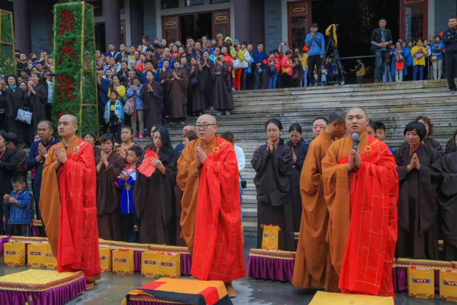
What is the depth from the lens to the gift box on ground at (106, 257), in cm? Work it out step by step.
Opposite edges: (105, 246), (106, 272)
True size parallel to the image plane: about 33.8 cm
Size in the image = sqrt((106 - 105)^2 + (272 - 246)^2) = 26 px
Focal length: about 510 px
Distance from the camera = focal length * true size / size in the image = 510 * 33.8 / 26 = 663.0 cm
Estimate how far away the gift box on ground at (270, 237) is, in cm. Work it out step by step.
Opposite edges: (270, 224), (270, 249)
True size parallel to the image plane: about 31.3 cm
Size in the image = 249 - 224 = 25 px
Distance from the camera = focal length * true size / size in the image = 510 * 31.3 / 25 = 638.5 cm
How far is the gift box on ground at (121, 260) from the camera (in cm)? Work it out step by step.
Opposite edges: (123, 248), (123, 274)
True size parallel to the image plane: about 33.7 cm
Size in the image = 274 - 248 = 26 px
Distance from the camera = focal length * true size / size in the image = 510 * 33.7 / 26 = 661.0 cm
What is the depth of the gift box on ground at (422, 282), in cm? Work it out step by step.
Opposite edges: (420, 266), (420, 298)
True size parallel to the image plane: about 33.3 cm
Size in the image = 298 - 266 = 32 px
Distance from the camera = focal length * true size / size in the image = 510 * 33.3 / 32 = 530.7 cm
